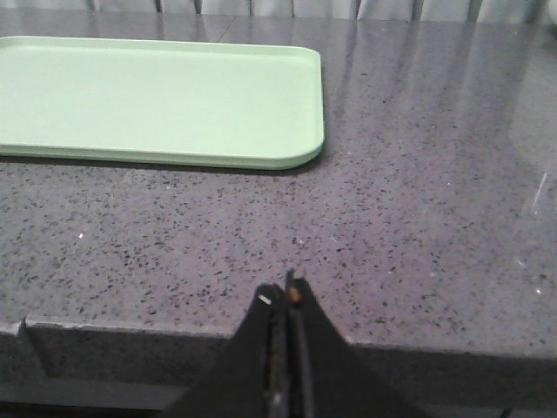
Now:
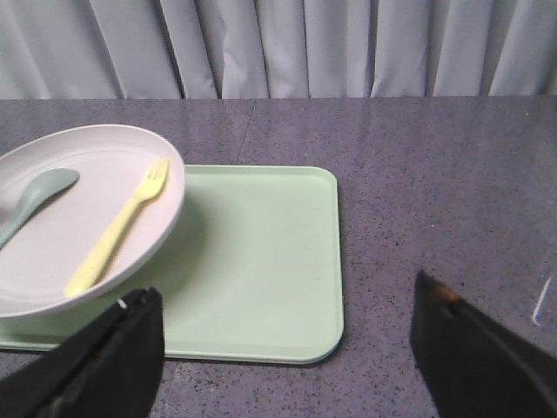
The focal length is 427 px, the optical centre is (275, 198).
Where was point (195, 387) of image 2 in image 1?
[148, 186]
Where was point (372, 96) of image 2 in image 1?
[359, 18]
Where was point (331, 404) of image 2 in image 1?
[306, 200]
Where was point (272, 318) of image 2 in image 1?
[243, 142]
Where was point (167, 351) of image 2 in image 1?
[118, 156]
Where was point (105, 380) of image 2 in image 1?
on the gripper
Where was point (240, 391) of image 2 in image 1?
[201, 189]
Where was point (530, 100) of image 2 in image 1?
[519, 26]
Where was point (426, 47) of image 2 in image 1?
out of view
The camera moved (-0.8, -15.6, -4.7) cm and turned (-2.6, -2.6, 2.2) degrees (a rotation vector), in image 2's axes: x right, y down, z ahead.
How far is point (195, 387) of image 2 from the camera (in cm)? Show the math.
In image 1: (148, 186)
Lens distortion: small
With the camera's turn undone = (148, 186) rotated by (2.6, 2.6, -2.2) degrees = (168, 171)
Shift in y = 171 - 387 = -216 px
Pixels from centre = 171 - 198 = -27 px
Depth = (focal length * move down - pixels from centre * move ahead) / shift = (427 * (-15.6) - (-27) * (-4.7)) / (-216) = (-6661.2 - 126.9) / (-216) = -6788.1 / (-216) = 31.4 cm
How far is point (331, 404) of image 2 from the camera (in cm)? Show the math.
In image 1: (306, 200)
Lens distortion: small
With the camera's turn undone = (306, 200) rotated by (2.6, 2.6, -2.2) degrees = (325, 179)
Shift in y = 179 - 404 = -225 px
Pixels from centre = 179 - 198 = -19 px
Depth = (focal length * move down - pixels from centre * move ahead) / shift = (427 * (-15.6) - (-19) * (-4.7)) / (-225) = (-6661.2 - 89.3) / (-225) = -6750.5 / (-225) = 30.0 cm
